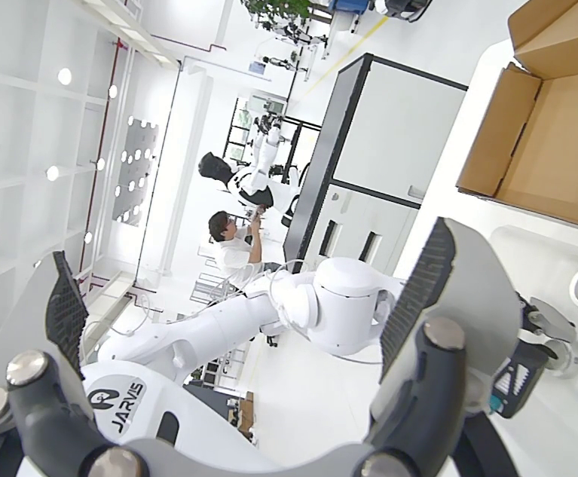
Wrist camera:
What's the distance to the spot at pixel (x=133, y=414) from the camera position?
0.340 metres.
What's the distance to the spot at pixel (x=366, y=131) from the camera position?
1.090 metres.
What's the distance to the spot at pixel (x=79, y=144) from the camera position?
5.191 metres.
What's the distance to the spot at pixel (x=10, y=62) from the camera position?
3.543 metres.
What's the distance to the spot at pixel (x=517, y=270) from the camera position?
0.555 metres.
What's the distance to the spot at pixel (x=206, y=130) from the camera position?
6.177 metres.
